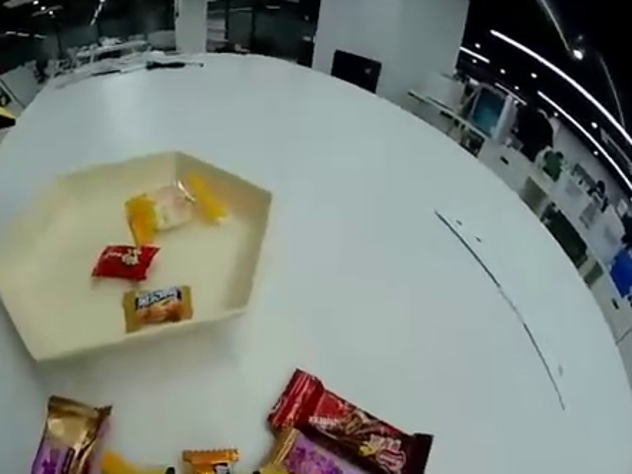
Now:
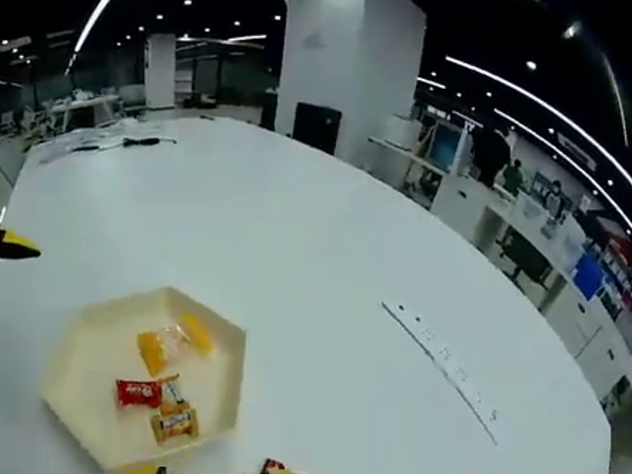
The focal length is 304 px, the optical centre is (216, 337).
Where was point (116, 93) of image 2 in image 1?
[144, 39]
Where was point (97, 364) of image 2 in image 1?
[72, 238]
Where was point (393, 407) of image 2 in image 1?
[463, 327]
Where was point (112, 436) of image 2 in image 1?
[68, 320]
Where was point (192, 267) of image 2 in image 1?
[208, 149]
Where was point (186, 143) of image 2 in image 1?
[214, 67]
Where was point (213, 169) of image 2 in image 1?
[242, 84]
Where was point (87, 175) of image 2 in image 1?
[104, 91]
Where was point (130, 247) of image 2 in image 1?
[139, 135]
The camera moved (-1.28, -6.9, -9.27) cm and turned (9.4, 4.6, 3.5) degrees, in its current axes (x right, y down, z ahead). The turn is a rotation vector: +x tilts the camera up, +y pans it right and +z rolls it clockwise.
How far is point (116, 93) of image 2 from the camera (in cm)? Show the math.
Same point in image 1: (144, 39)
Lens distortion: too large to triangulate
Depth by eye ≈ 387.0 cm
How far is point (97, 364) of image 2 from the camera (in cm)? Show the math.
Same point in image 1: (72, 238)
Lens distortion: too large to triangulate
Depth by eye ≈ 32.0 cm
